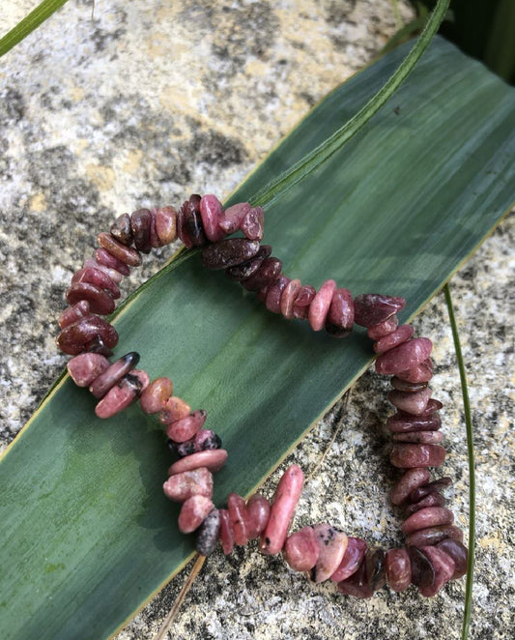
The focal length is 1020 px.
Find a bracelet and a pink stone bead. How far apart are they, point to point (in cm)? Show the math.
Bracelet: pixel (205, 447), depth: about 15.0 cm
Pink stone bead: pixel (282, 509), depth: about 15.0 cm
Difference across the image: about 1.5 cm
Depth difference = 15.0 - 15.0 = 0.0 cm
Total distance = sqrt(difference across the image^2 + depth difference^2) = sqrt(1.5^2 + 0.0^2) = 1.5 cm
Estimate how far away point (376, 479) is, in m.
0.17
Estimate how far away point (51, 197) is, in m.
0.18
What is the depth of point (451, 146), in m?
0.18
